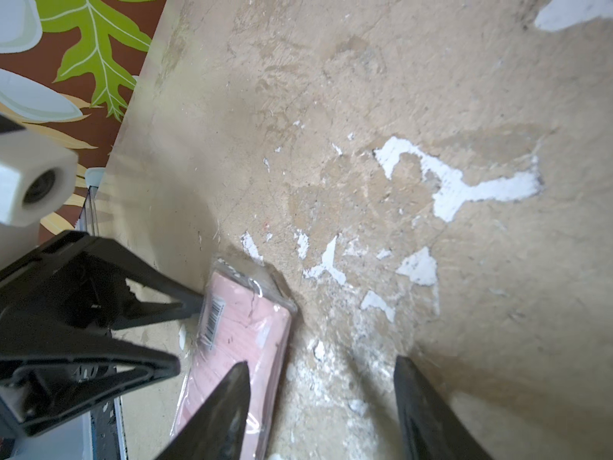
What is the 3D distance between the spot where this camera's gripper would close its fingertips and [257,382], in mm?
54

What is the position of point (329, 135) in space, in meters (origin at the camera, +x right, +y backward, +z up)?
(0.013, -0.143, 0.049)

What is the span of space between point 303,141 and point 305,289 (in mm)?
82

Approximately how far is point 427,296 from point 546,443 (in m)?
0.047

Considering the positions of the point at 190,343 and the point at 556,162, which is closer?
the point at 556,162

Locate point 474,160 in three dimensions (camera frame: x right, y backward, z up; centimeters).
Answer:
(6.3, -9.3, 2.4)

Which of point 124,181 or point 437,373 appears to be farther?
point 124,181

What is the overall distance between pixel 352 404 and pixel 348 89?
144mm

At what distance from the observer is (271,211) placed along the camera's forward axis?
0.165 metres

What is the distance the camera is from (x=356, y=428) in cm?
10.5

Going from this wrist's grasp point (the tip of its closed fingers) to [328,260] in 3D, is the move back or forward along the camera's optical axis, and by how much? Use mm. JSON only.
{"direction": "forward", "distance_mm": 34}

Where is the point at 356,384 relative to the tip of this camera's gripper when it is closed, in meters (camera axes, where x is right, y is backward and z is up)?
(0.016, -0.013, -0.011)

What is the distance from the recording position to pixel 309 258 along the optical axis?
0.138 meters

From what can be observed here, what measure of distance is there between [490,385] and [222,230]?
178 mm

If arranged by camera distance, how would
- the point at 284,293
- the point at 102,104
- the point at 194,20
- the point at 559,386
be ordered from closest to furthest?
the point at 559,386, the point at 284,293, the point at 194,20, the point at 102,104

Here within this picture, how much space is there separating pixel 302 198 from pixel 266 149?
0.053m

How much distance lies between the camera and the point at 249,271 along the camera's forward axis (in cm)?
16.8

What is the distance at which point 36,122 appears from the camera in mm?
471

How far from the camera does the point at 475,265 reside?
8.7cm

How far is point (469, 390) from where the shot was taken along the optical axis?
82mm

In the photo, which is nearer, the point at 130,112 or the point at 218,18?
the point at 218,18

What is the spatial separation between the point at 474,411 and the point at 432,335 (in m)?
0.023

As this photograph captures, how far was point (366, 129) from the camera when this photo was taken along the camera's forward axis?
0.418 feet

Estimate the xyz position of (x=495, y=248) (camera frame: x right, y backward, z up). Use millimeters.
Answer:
(64, -84, -6)

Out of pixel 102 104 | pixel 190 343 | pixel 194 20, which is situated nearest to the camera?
pixel 190 343

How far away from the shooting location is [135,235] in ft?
1.085

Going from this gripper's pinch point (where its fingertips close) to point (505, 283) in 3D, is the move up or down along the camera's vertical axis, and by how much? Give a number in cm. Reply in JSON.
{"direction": "up", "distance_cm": 3.4}
